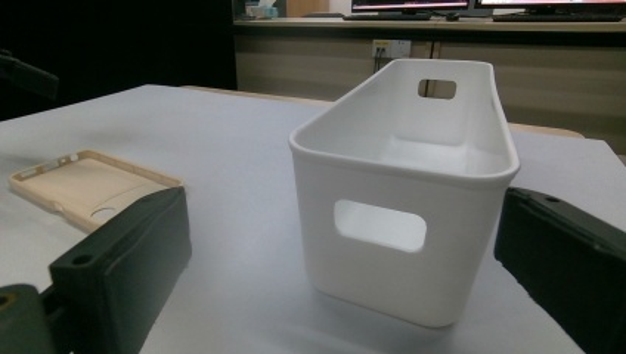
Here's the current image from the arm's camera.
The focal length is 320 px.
What gripper opening do I need for the white bin located at 384,177? A rough figure will do.
=> To grasp the white bin located at 384,177, the gripper must open about 91 millimetres.
What's the camera depth reading for the beige case located at 80,183? A rough figure will do.
=> The depth of the beige case located at 80,183 is 311 millimetres.
What's the depth to the white bin located at 384,177? A rough figure will do.
=> The distance from the camera to the white bin located at 384,177 is 127 millimetres.
